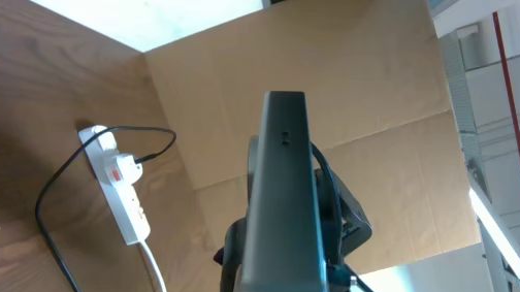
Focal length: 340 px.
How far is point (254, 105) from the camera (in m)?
0.931
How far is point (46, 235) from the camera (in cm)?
40.6
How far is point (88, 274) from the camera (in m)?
0.460
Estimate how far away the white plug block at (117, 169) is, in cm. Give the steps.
Physical size ≈ 18.7 cm
Edges: (102, 134), (147, 235)
Size in pixels = √((147 − 102)² + (235 − 134)²) = 111 px
Depth = focal length × physical size / size in pixels = 340 × 18.7 / 111 = 57.3 cm
